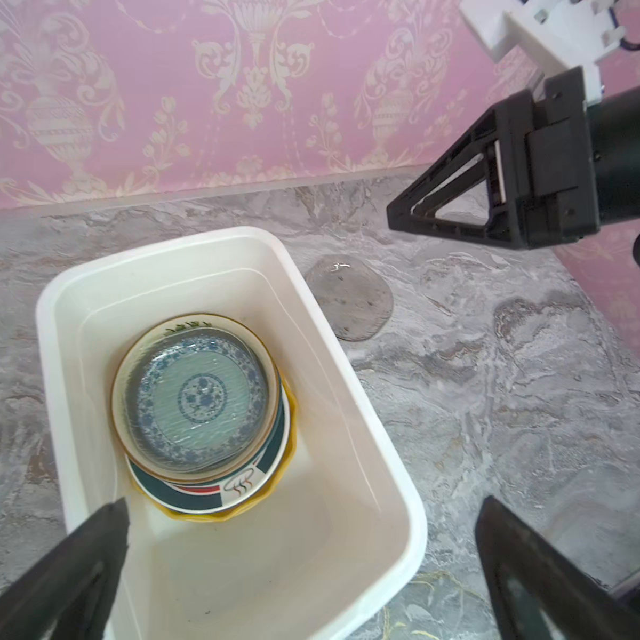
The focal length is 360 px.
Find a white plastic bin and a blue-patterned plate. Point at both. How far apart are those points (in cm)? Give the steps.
White plastic bin: pixel (289, 572), depth ≈ 39.3 cm
Blue-patterned plate: pixel (197, 398), depth ≈ 41.0 cm
Gap across the image ≈ 20.4 cm
Depth gap = 41.0 - 39.3 = 1.7 cm
Straight-line distance = √(gap across the image² + depth gap²) = √(20.4² + 1.7²) = 20.5 cm
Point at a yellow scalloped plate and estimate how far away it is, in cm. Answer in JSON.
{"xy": [264, 492], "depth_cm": 38.8}
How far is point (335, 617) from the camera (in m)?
0.237
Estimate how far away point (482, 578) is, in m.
0.421
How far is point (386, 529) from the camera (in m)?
0.295
